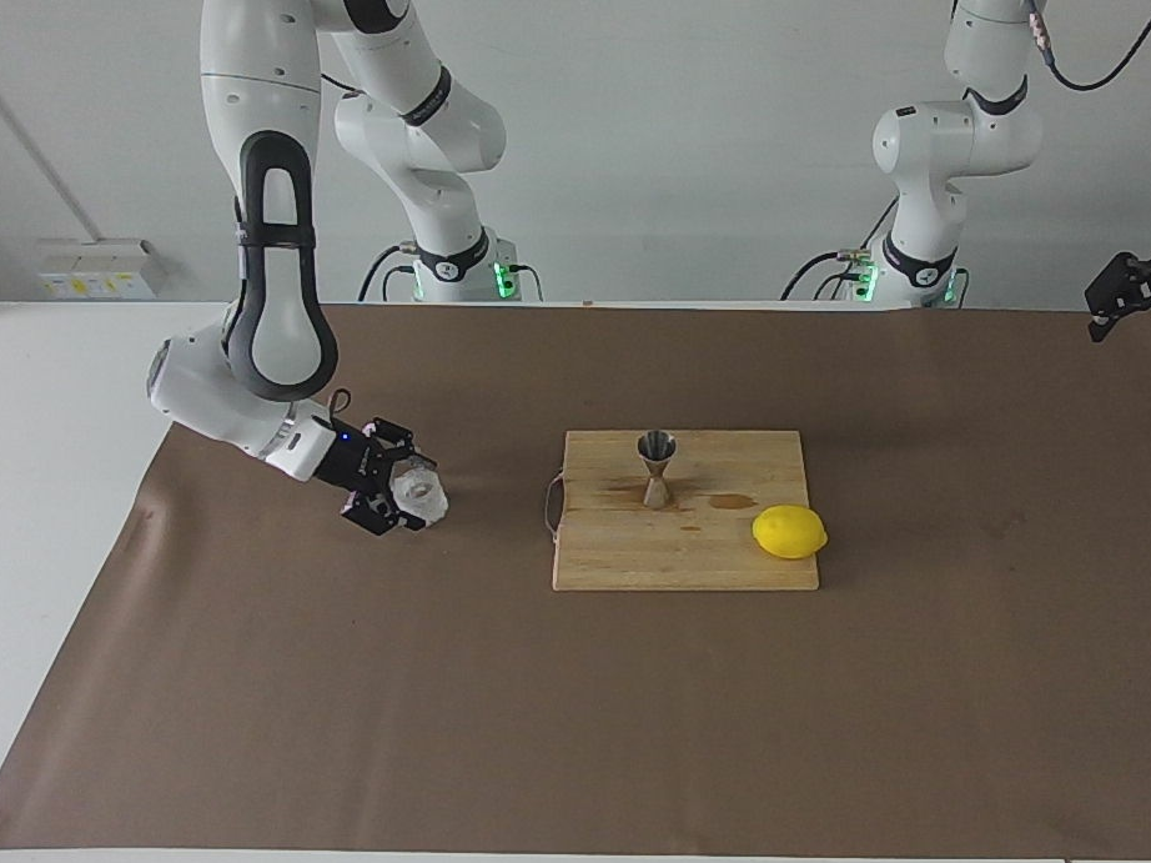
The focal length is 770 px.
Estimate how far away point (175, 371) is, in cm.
78.2
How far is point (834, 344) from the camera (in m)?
1.211
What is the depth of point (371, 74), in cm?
98.6
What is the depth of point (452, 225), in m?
1.231
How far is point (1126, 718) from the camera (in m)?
0.870
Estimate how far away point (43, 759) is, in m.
0.826
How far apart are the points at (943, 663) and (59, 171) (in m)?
2.085
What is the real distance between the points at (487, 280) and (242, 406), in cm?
59.4
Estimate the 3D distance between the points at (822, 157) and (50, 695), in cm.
165.6
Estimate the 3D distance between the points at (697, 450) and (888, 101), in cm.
101.6
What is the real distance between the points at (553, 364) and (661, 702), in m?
0.545
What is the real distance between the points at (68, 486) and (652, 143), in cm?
125.2
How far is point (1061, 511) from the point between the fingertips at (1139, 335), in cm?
32.8
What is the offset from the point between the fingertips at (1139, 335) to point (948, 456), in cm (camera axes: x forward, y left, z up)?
31.0, 8.0, -12.4
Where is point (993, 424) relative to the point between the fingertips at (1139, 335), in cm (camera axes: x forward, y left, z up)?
34.4, 0.2, -7.7
